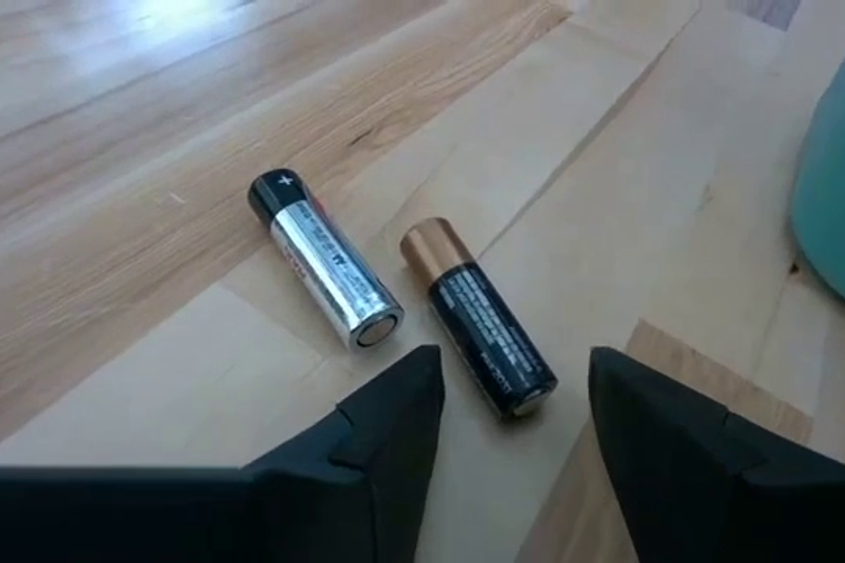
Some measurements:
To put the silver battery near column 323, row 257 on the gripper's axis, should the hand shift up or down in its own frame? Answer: up
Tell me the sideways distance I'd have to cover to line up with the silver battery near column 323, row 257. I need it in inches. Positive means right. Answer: -1.6
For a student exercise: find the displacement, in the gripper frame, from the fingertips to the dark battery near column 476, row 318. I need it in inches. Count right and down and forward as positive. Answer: -0.3, -0.5, 0.1
